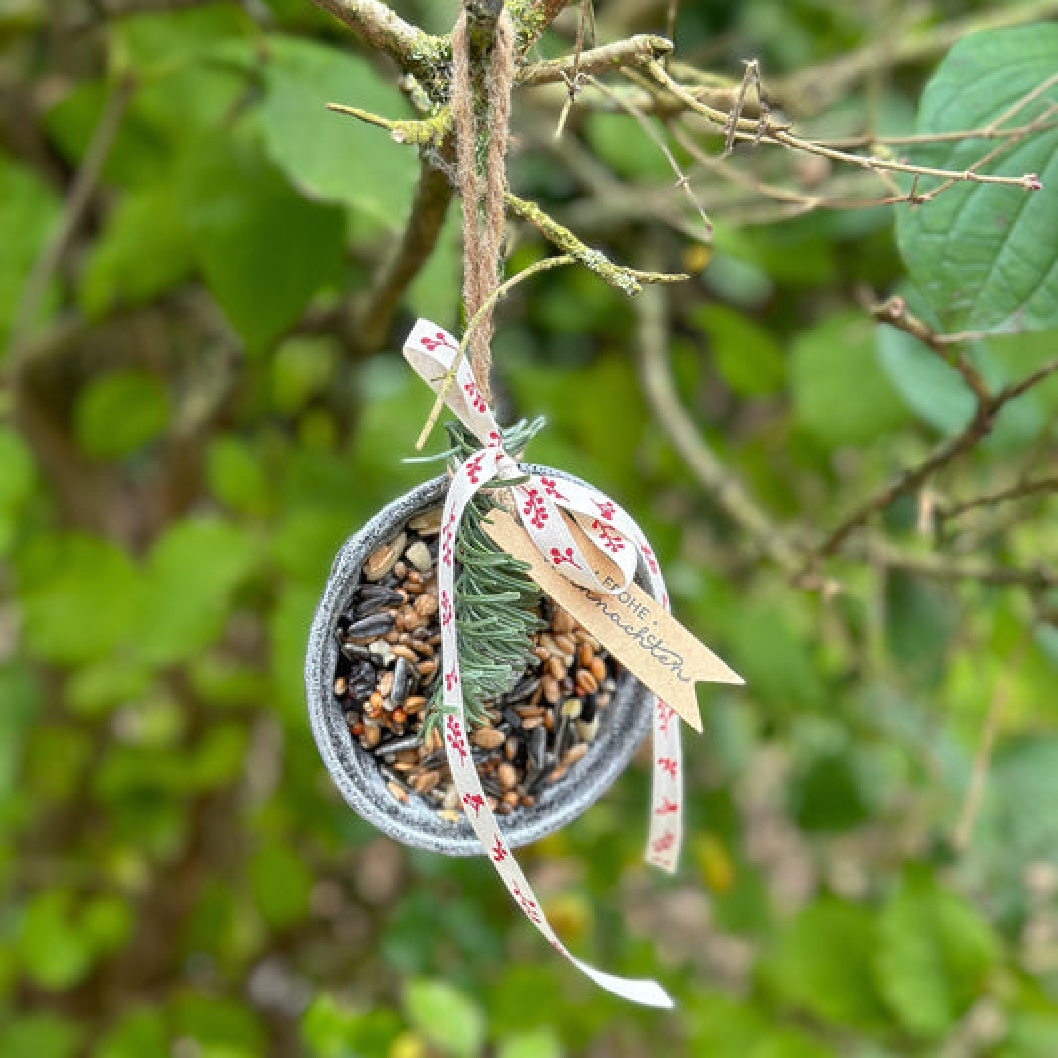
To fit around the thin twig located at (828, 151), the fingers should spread 0.3 cm.
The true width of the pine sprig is 1.9 cm.
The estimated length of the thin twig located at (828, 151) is 8.7 cm.
